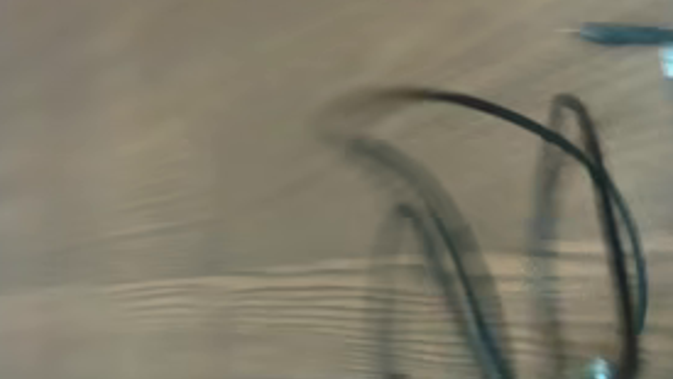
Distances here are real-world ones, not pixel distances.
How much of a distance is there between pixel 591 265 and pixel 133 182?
0.429m

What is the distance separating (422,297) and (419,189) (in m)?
0.058

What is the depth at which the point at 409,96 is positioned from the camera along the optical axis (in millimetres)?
440

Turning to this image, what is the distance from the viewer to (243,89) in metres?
0.558

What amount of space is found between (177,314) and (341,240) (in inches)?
7.79

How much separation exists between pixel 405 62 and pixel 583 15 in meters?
0.113

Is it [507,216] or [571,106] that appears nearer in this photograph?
[571,106]

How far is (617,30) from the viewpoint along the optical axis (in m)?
0.346

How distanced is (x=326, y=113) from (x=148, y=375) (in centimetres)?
29.0

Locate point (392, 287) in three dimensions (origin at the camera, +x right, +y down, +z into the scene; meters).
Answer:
(0.032, 0.055, 0.444)

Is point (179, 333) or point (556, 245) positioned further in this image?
point (179, 333)

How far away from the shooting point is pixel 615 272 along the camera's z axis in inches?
13.39

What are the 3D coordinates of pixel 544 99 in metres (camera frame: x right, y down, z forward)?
(0.099, -0.043, 0.373)

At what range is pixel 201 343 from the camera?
1.934 feet

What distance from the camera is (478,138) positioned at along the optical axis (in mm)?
402

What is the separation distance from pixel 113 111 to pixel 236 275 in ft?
0.728

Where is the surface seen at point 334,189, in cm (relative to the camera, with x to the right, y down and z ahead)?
(0.0, 0.1, 48.4)

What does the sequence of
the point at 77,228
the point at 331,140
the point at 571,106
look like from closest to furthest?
the point at 571,106 → the point at 331,140 → the point at 77,228

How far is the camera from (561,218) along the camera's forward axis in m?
0.363

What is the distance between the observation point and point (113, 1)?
0.709 metres

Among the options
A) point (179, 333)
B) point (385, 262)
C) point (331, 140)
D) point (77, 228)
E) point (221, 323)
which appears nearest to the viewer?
point (385, 262)

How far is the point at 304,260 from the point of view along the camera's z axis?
504 mm
